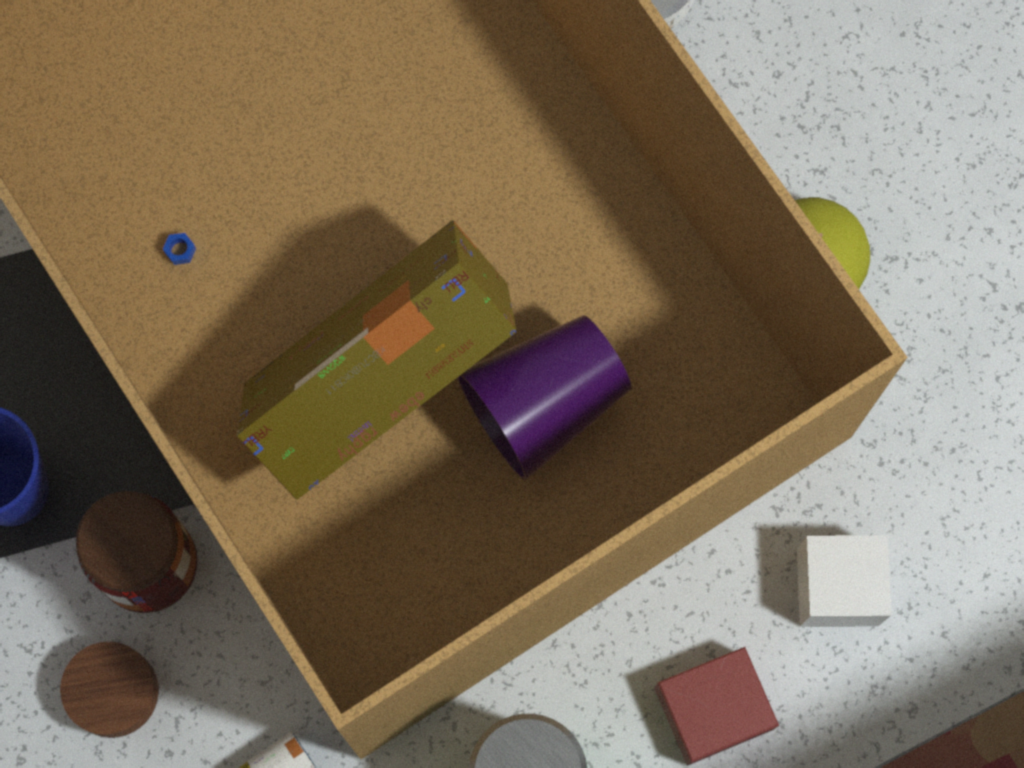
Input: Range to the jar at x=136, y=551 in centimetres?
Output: 143
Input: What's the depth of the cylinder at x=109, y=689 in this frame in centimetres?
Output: 148
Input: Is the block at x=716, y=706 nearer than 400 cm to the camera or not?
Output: yes
